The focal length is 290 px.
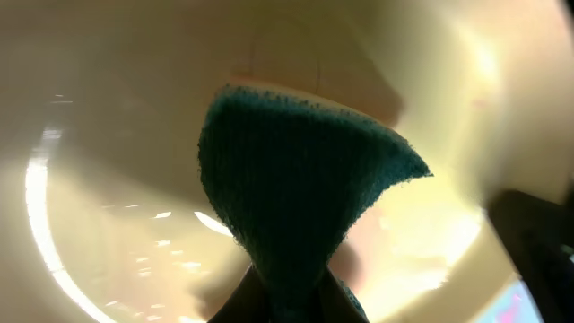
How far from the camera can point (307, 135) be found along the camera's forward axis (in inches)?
2.62

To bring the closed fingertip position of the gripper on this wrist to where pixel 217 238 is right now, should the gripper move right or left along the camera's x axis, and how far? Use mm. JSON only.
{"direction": "left", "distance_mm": 23}

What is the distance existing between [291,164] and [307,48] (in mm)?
32

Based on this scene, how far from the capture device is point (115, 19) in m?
0.07

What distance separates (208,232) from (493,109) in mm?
105

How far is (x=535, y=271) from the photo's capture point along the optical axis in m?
0.10

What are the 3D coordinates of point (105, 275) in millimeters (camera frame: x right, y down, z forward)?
(-61, 37, 95)

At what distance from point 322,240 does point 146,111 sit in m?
0.06

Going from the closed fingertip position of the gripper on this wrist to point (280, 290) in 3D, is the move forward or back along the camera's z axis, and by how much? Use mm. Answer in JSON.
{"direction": "back", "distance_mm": 28}

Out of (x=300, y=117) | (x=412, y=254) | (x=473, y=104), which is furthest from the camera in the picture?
(x=412, y=254)

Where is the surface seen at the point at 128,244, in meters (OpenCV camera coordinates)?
(-0.051, 0.026, 0.091)

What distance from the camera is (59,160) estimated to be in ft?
0.26

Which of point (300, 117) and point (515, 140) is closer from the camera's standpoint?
point (300, 117)

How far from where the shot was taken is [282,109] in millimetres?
66

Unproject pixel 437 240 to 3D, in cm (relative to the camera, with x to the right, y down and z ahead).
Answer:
(6.3, 3.3, 12.4)

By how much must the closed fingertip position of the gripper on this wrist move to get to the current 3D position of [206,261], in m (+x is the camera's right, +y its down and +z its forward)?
(-0.028, 0.000, 0.005)

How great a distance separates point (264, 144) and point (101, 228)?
60 mm

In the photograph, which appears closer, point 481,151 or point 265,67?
point 265,67

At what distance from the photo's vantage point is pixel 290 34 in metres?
0.07

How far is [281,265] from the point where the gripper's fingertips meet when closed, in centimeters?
3.0

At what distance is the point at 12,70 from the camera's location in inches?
2.65

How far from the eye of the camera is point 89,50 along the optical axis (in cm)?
6.9

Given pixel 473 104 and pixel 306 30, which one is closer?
pixel 306 30

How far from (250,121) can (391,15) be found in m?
0.05

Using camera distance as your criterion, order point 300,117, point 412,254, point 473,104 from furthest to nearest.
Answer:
point 412,254, point 473,104, point 300,117

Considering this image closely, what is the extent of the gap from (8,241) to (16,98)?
0.147 ft

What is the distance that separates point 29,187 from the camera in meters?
0.08
